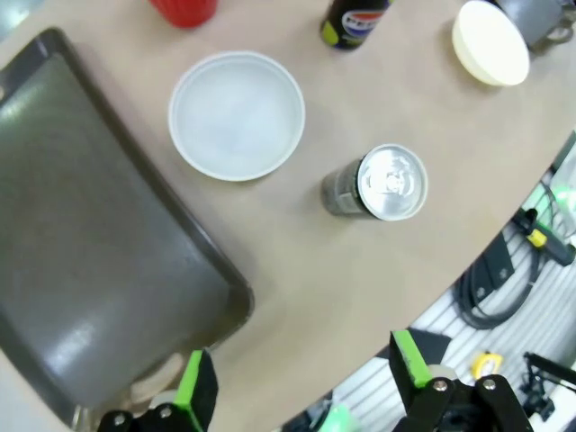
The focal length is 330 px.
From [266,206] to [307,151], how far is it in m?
0.066

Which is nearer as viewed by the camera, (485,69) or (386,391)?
(485,69)

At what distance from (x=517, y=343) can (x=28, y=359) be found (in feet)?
2.727

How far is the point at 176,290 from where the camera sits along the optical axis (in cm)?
29.7

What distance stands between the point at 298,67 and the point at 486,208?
0.270 meters

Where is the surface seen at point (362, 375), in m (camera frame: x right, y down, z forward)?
(0.120, 0.249, 0.476)

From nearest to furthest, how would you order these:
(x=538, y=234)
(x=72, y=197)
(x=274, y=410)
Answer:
(x=72, y=197), (x=274, y=410), (x=538, y=234)

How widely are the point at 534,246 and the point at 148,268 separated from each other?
2.184ft

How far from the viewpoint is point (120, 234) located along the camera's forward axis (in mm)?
287

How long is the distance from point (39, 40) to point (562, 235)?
92.7 cm

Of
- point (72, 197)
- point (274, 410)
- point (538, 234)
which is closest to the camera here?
point (72, 197)

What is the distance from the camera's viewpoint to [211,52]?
0.296 meters

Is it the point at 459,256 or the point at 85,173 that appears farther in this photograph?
the point at 459,256

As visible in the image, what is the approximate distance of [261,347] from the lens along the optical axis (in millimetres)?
312

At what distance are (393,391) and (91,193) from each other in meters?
0.532

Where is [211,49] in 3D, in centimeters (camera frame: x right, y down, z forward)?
(-7.8, -17.6, 29.6)

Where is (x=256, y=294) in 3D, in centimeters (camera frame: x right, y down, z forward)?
(-3.0, 7.1, 30.9)

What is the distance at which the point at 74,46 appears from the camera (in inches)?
10.80

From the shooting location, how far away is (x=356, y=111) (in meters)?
0.318

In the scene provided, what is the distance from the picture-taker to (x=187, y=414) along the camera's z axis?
9.2cm

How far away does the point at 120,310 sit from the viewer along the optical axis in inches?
11.37

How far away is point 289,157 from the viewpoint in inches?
12.21

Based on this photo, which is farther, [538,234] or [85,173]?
[538,234]
